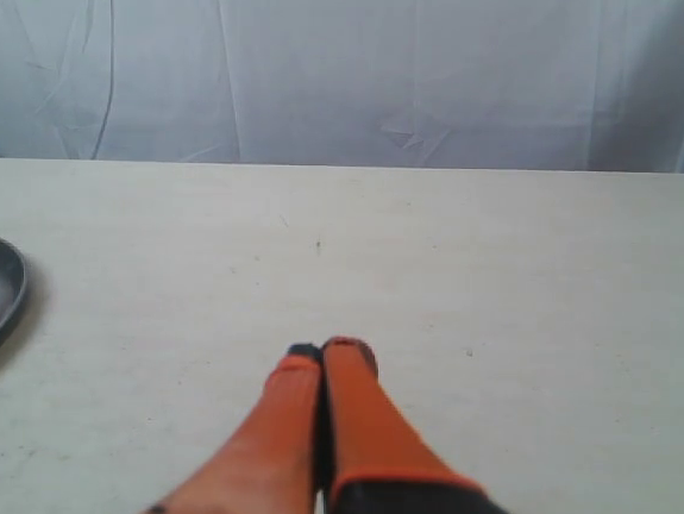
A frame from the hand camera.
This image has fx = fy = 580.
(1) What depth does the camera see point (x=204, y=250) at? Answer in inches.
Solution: 21 in.
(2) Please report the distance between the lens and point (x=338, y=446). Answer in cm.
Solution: 8 cm.
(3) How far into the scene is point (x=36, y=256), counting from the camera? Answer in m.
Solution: 0.53 m.
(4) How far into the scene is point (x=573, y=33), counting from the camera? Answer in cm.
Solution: 67 cm.
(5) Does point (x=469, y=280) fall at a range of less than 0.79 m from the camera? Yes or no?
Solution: Yes.
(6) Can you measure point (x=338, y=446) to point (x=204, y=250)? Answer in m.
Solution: 0.47 m.
